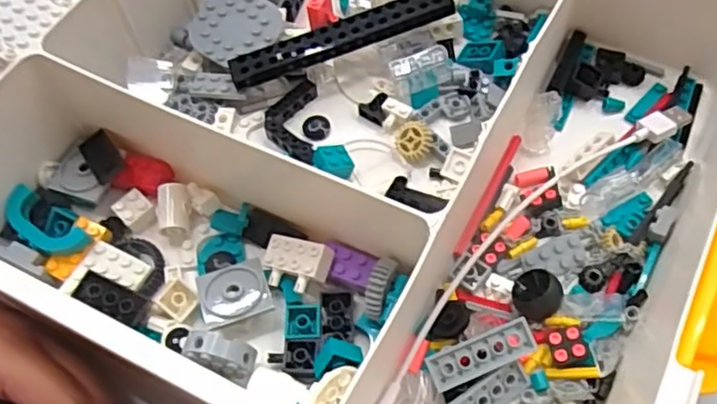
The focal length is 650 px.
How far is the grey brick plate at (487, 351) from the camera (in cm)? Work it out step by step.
Edge pixels: (430, 376), (532, 333)
Actual span: about 4.8 cm
Span in the image = sqrt((532 - 430)^2 + (376 - 333)^2) = 111 px
Depth = focal length * actual span / span in the image = 650 * 4.8 / 111 = 28.1 cm
